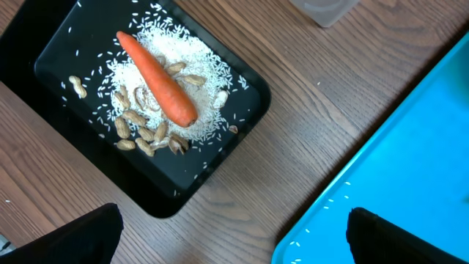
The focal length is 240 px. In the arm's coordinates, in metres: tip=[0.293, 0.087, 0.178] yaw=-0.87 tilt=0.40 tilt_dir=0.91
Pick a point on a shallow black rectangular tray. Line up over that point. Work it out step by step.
Shallow black rectangular tray: at (205, 176)
Spot straight below the gripper: (248, 152)
Gap right in the picture ≈ -0.049 m
Gap up in the picture ≈ -0.028 m
Picture right, in the arm's axes = (cos(yaw), sin(yaw)) = (cos(-0.87), sin(-0.87)) = (0.645, -0.764)
Picture up, in the arm's axes = (-sin(yaw), cos(yaw)) = (0.764, 0.645)
Move = gap right × picture right + gap up × picture up = -0.049 × (0.645, -0.764) + (-0.028) × (0.764, 0.645) = (-0.053, 0.019) m
Target = tip + move = (0.293, 0.087) + (-0.053, 0.019) = (0.240, 0.106) m
Length of the move = √((-0.053)² + 0.019²) = 0.056 m
Lined up before the move (within 0.02 m)? 0.056 ≥ 0.02, so no
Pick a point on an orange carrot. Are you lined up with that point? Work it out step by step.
Orange carrot: at (158, 77)
Spot straight below the gripper: (248, 152)
Gap right in the picture ≈ -0.092 m
Gap up in the picture ≈ 0.080 m
Picture right, in the arm's axes = (cos(yaw), sin(yaw)) = (cos(-0.87), sin(-0.87)) = (0.645, -0.764)
Picture up, in the arm's axes = (-sin(yaw), cos(yaw)) = (0.764, 0.645)
Move = gap right × picture right + gap up × picture up = -0.092 × (0.645, -0.764) + 0.080 × (0.764, 0.645) = (0.002, 0.122) m
Target = tip + move = (0.293, 0.087) + (0.002, 0.122) = (0.295, 0.209) m
Length of the move = √(0.002² + 0.122²) = 0.122 m
Lined up (within 0.02 m)? 0.122 ≥ 0.02, so no
